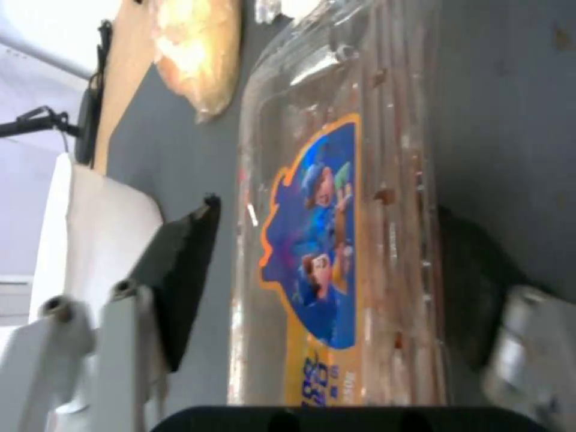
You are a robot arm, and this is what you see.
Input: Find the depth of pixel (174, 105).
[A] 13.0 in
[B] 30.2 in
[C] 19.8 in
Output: A
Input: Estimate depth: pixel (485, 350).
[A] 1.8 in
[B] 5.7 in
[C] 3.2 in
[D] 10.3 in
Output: C
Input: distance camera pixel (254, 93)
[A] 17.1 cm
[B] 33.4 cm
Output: A
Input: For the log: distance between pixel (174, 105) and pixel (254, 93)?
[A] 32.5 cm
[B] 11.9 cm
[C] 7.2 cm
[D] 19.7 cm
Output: D
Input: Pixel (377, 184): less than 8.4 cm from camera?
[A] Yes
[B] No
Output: B
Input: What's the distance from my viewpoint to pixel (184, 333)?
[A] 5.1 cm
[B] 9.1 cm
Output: B
